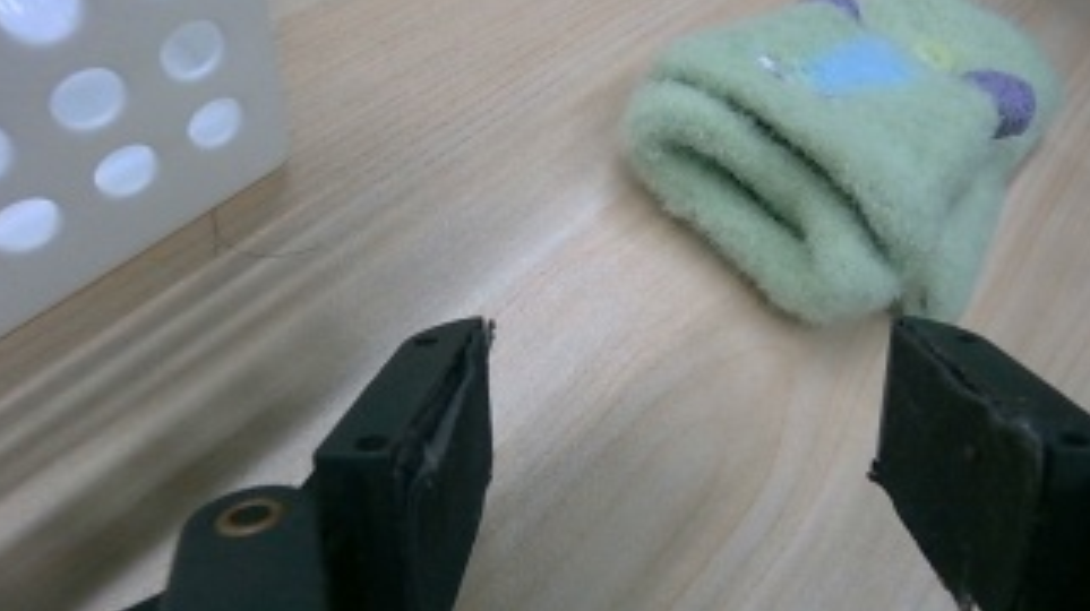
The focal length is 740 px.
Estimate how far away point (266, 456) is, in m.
0.12
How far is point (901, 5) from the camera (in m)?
0.19
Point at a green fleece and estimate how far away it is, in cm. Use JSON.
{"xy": [840, 120], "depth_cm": 14.3}
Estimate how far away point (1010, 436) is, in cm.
7.3
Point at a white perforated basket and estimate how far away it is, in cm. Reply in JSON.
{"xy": [100, 120], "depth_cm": 10.0}
